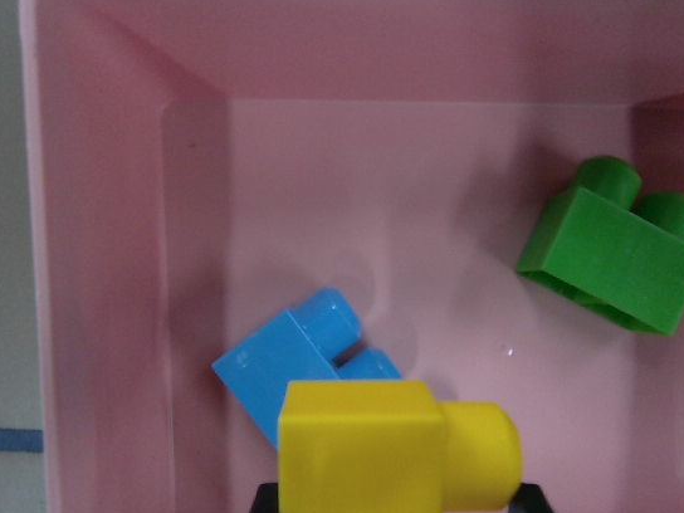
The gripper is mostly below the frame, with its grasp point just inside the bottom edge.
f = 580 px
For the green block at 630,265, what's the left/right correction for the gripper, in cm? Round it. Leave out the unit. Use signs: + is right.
10
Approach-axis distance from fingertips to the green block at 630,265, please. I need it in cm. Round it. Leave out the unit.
9
